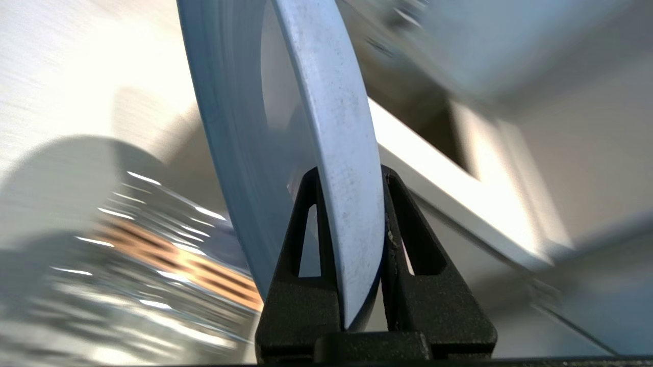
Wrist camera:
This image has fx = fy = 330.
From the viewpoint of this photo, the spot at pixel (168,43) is 38.0cm away.
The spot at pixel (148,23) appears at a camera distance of 37.0cm.
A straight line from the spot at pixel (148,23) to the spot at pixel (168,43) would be 2.7cm long.
